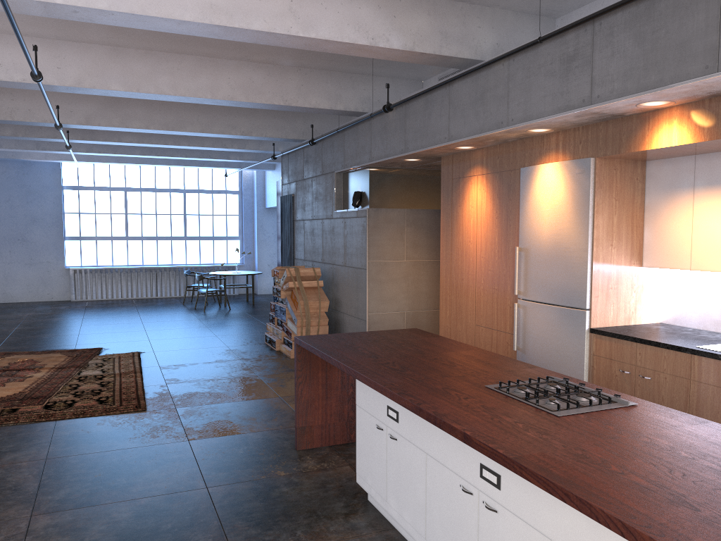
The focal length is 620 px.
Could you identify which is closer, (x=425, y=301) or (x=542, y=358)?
(x=542, y=358)

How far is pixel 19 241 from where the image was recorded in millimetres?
15854

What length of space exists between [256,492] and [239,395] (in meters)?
2.69

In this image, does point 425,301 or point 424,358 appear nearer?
point 424,358

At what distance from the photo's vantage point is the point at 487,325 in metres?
6.57

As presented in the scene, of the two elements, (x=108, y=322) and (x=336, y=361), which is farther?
(x=108, y=322)

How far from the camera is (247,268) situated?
720 inches

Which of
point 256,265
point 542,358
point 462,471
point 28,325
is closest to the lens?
point 462,471

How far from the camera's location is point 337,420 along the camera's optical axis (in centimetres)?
537

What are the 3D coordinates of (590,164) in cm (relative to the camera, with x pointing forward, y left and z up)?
(506, -165, 97)

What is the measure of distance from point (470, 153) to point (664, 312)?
103 inches

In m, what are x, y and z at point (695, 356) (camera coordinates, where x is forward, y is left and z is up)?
(4.25, -2.10, -0.49)

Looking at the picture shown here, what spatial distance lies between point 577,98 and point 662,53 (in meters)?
0.77

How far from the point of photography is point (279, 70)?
26.4 ft

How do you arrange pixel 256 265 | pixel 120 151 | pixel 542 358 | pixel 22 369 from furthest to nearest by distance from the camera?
1. pixel 256 265
2. pixel 120 151
3. pixel 22 369
4. pixel 542 358

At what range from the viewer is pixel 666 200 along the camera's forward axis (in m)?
5.09

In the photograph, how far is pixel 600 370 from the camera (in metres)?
5.07

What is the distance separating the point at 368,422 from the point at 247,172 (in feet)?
49.5

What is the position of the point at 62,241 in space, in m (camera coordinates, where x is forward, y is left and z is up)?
(16.24, 8.46, 1.10)

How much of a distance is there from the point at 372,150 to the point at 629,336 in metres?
4.37

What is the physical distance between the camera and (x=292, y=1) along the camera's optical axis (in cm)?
518

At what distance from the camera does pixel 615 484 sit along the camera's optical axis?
85.5 inches

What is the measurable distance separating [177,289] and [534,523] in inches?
636
